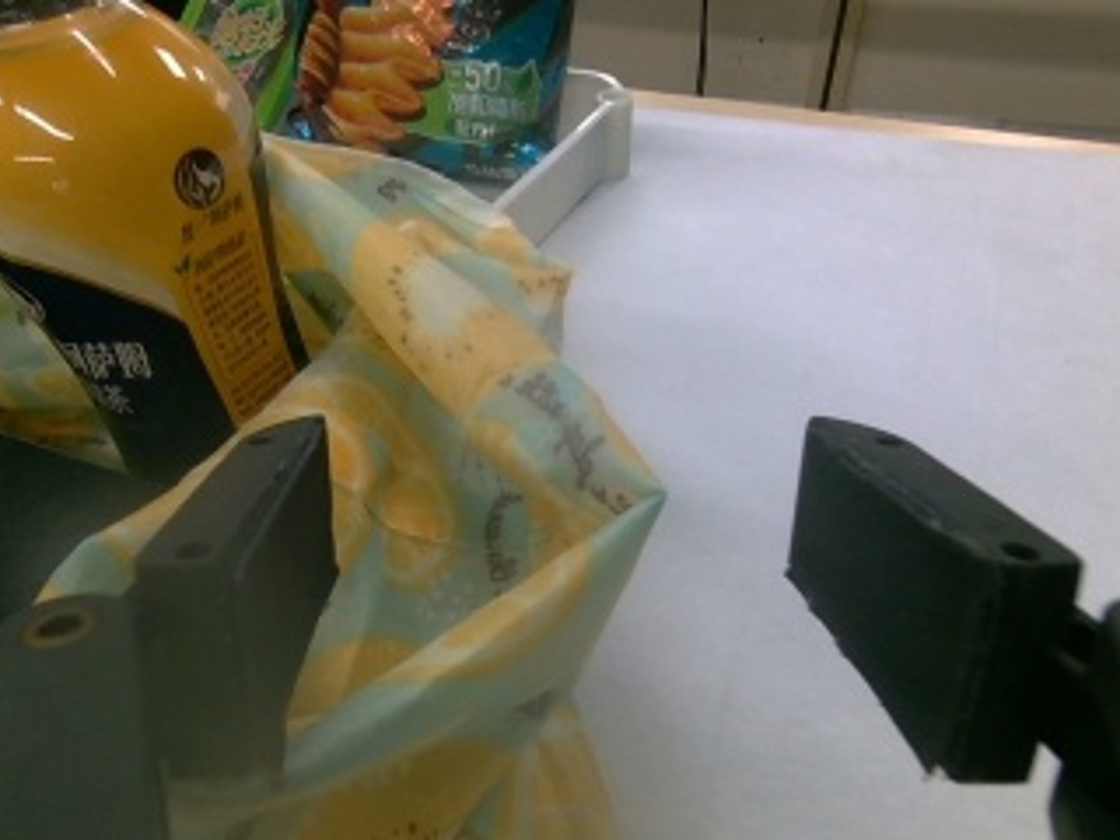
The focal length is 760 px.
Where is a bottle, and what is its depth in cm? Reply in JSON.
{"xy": [85, 131], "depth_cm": 12.7}
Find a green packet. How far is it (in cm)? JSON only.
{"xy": [421, 78], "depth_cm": 32.1}
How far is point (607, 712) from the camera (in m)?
0.179
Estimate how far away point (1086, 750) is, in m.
0.063
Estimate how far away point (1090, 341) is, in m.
0.249
